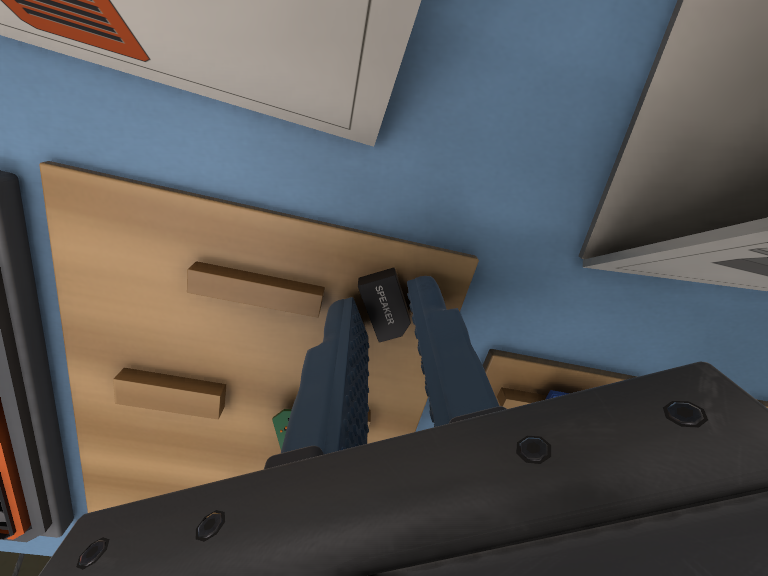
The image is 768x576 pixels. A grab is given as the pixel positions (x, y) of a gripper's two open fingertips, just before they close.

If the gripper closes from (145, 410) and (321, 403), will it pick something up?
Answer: No

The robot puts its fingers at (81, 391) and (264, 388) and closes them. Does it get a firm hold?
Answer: Yes

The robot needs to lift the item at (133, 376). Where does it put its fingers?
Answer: [[174, 356], [174, 420]]

